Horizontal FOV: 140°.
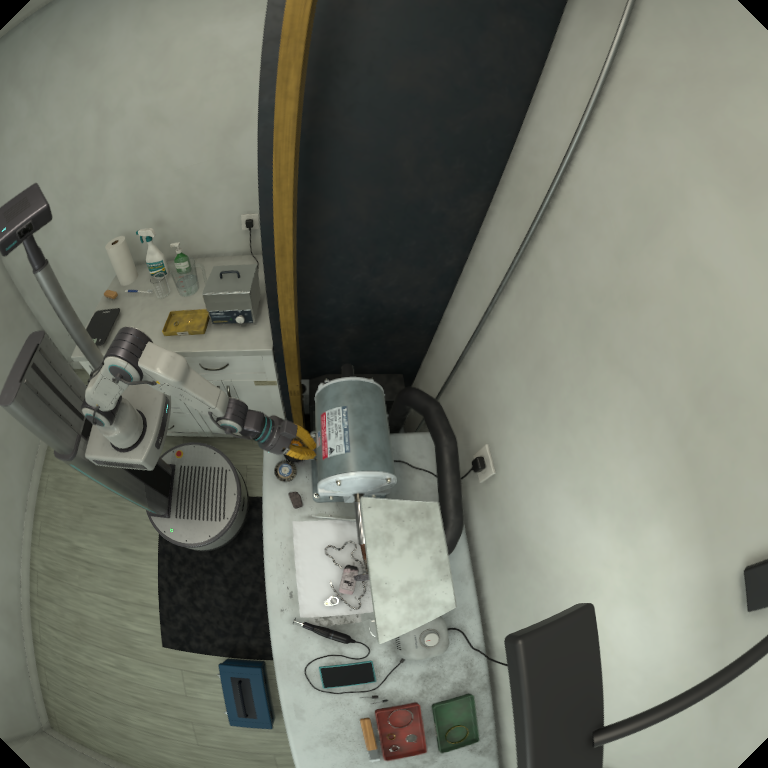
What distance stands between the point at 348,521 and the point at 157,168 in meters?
1.572

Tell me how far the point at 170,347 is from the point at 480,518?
122.5 centimetres

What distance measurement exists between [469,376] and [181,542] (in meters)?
1.481

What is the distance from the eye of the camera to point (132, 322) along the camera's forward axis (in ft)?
3.393

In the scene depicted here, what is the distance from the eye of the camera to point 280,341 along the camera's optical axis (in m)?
1.078

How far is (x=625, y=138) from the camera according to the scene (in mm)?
282

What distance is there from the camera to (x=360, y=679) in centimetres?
55.7

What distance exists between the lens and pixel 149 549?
50.05 inches

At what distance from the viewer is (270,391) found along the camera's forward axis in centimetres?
132.7

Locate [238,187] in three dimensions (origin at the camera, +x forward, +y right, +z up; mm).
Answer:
(1072, -628, 848)

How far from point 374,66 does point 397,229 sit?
0.435 metres

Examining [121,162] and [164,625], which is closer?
[121,162]

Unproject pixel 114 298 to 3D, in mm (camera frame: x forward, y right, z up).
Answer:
(1066, -1277, 405)

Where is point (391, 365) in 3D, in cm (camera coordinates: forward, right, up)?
(129.0, 3.1, 7.6)

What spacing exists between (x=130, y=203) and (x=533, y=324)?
66.74 inches

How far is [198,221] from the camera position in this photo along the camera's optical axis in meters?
1.155

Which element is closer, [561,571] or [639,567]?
[639,567]

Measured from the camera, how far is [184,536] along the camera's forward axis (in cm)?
118.4

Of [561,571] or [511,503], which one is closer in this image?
[561,571]

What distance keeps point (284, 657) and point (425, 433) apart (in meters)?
0.808

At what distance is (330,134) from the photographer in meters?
0.527

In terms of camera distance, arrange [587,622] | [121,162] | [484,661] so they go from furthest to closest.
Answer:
[121,162]
[484,661]
[587,622]

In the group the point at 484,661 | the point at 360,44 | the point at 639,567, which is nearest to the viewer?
the point at 639,567
